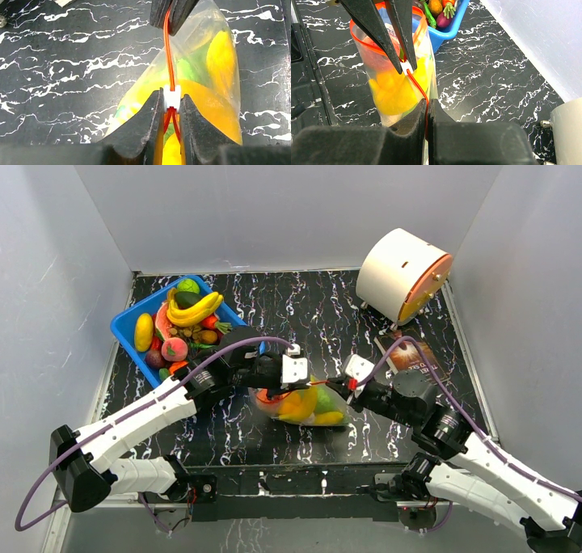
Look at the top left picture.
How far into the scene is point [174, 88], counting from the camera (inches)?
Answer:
about 5.5 in
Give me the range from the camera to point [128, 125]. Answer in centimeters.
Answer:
about 9.7 cm
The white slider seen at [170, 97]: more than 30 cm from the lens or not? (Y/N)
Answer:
N
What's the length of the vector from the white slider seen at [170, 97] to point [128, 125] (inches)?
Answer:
about 1.8 in
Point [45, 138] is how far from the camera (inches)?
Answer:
about 17.8 in
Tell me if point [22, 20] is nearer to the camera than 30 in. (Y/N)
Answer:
Y
